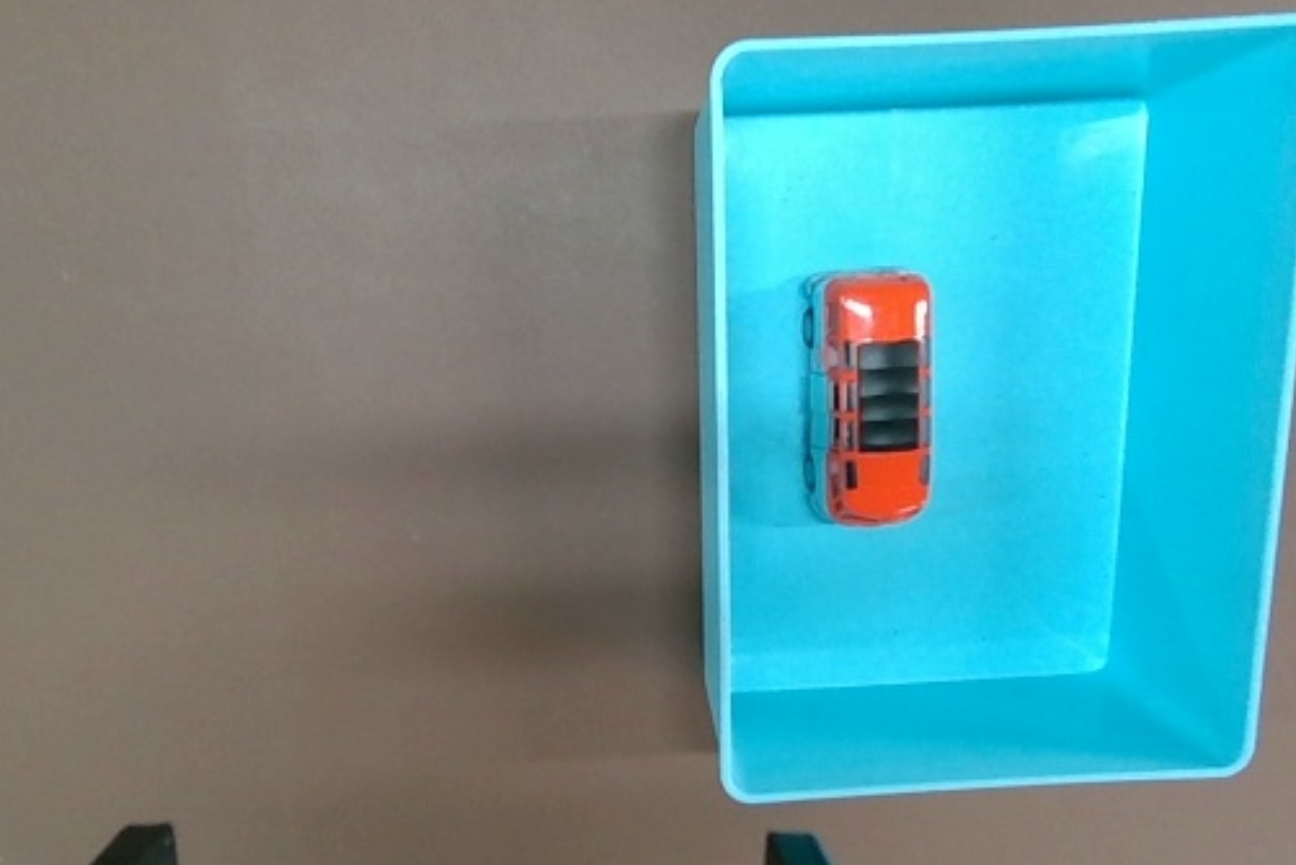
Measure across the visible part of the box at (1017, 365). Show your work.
Real size: about 31.7 cm
Edge pixels: (1012, 31), (1024, 782)
Size in the image = sqrt((1024 - 1012)^2 + (782 - 31)^2) = 751 px
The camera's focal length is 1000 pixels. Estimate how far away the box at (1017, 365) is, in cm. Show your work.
Distance from the camera = focal length * real size / size in the image = 1000 * 31.7 / 751 = 42.2 cm
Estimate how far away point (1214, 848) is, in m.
0.56
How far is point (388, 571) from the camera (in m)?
0.53
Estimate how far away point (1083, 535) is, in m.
0.52
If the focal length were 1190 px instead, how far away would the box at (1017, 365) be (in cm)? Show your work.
Distance from the camera = focal length * real size / size in the image = 1190 * 31.7 / 751 = 50.2 cm
